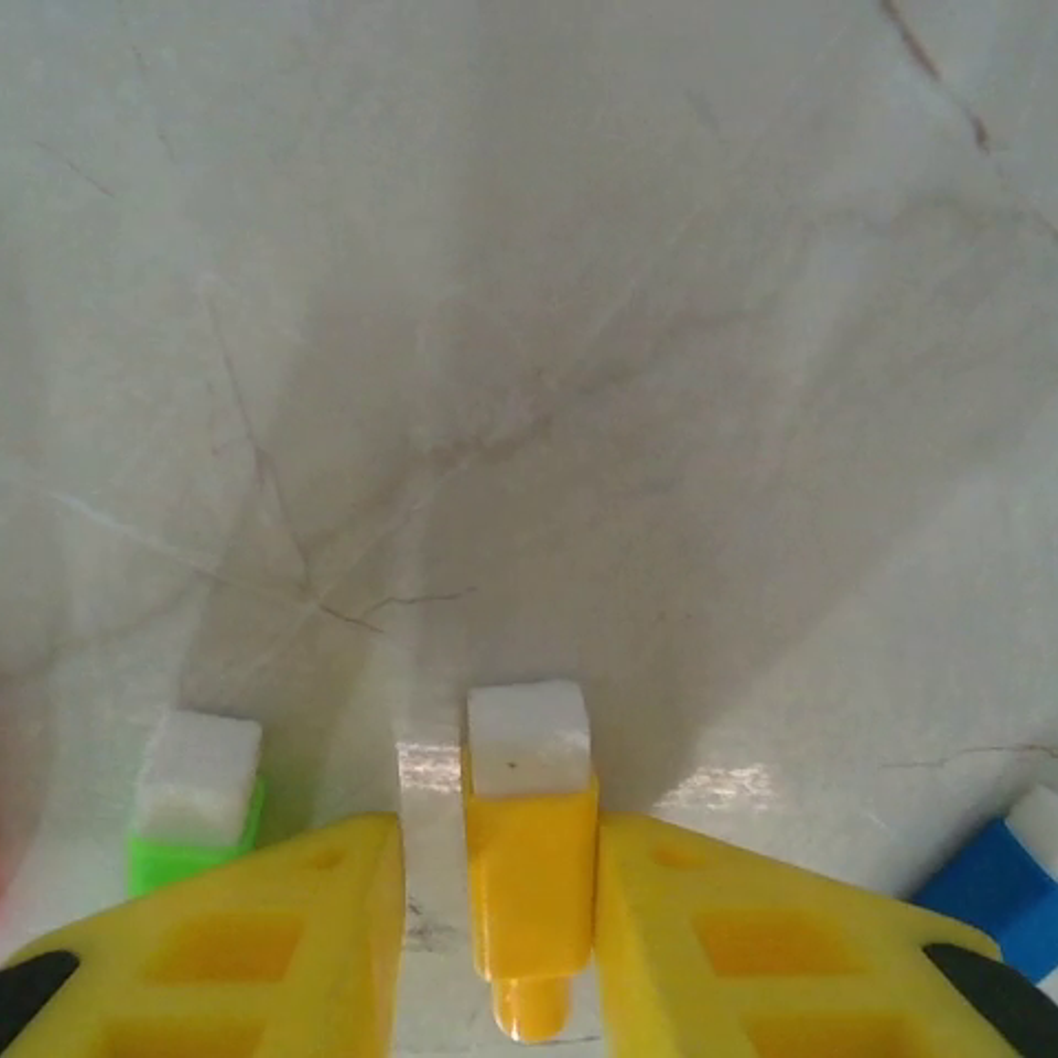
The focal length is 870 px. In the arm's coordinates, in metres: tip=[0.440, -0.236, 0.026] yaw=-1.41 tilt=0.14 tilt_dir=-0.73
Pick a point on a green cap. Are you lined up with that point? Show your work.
Green cap: pixel (201, 801)
Going straight down, the gripper lands at: (497, 859)
Error right in the picture ≈ -0.028 m
Error up in the picture ≈ 0.014 m
Picture right, in the arm's axes = (cos(yaw), sin(yaw)) = (cos(-1.41), sin(-1.41)) = (0.160, -0.987)
Picture up, in the arm's axes = (-sin(yaw), cos(yaw)) = (0.987, 0.160)
Move = error right × picture right + error up × picture up = -0.028 × (0.160, -0.987) + 0.014 × (0.987, 0.160) = (0.009, 0.030) m
Goal = tip + move = (0.440, -0.236) + (0.009, 0.030) = (0.449, -0.206) m
Length of the move = √(0.009² + 0.030²) = 0.031 m
Lined up (within 0.02 m)? 0.031 ≥ 0.02, so no
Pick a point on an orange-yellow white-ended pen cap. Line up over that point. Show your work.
Orange-yellow white-ended pen cap: pixel (527, 851)
Going straight down, the gripper lands at: (497, 859)
Error right in the picture ≈ 0.002 m
Error up in the picture ≈ 0.007 m
Picture right, in the arm's axes = (cos(yaw), sin(yaw)) = (cos(-1.41), sin(-1.41)) = (0.160, -0.987)
Picture up, in the arm's axes = (-sin(yaw), cos(yaw)) = (0.987, 0.160)
Move = error right × picture right + error up × picture up = 0.002 × (0.160, -0.987) + 0.007 × (0.987, 0.160) = (0.007, -0.001) m
Goal = tip + move = (0.440, -0.236) + (0.007, -0.001) = (0.447, -0.237) m
Length of the move = √(0.007² + (-0.001)²) = 0.007 m
Already lined up (within 0.02 m)? 0.007 < 0.02, so yes
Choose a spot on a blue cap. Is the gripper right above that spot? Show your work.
Blue cap: pixel (1021, 884)
Going straight down, the gripper lands at: (497, 859)
Error right in the picture ≈ 0.057 m
Error up in the picture ≈ -0.004 m
Picture right, in the arm's axes = (cos(yaw), sin(yaw)) = (cos(-1.41), sin(-1.41)) = (0.160, -0.987)
Picture up, in the arm's axes = (-sin(yaw), cos(yaw)) = (0.987, 0.160)
Move = error right × picture right + error up × picture up = 0.057 × (0.160, -0.987) + (-0.004) × (0.987, 0.160) = (0.005, -0.057) m
Goal = tip + move = (0.440, -0.236) + (0.005, -0.057) = (0.445, -0.293) m
Length of the move = √(0.005² + (-0.057)²) = 0.057 m
Lined up (within 0.02 m)? 0.057 ≥ 0.02, so no
